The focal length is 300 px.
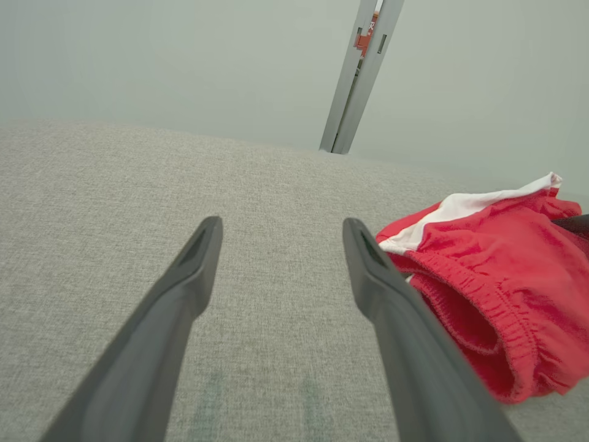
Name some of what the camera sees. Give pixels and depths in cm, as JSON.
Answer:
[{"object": "grey metal post", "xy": [362, 73], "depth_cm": 63.2}]

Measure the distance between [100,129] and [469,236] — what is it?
1.266 feet

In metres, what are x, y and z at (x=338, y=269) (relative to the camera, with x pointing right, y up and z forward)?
(0.032, -0.036, 0.225)

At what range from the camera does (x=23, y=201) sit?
0.212 metres

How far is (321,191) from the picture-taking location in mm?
307

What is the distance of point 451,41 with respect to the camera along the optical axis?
60.6cm

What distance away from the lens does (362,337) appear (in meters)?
0.188

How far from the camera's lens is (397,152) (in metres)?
0.756

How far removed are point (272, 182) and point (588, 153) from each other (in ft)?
3.182

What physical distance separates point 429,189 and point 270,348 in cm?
28.2

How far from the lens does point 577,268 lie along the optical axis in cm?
22.8

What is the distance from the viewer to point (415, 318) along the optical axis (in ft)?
0.234

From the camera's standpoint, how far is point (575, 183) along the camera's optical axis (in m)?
0.876

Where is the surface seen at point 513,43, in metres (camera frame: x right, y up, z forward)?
(0.456, 0.368, 0.620)

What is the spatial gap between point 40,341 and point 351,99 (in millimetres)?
672

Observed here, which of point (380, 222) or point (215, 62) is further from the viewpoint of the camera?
point (215, 62)

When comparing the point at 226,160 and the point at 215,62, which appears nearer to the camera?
the point at 226,160

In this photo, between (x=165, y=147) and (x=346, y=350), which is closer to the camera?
(x=346, y=350)
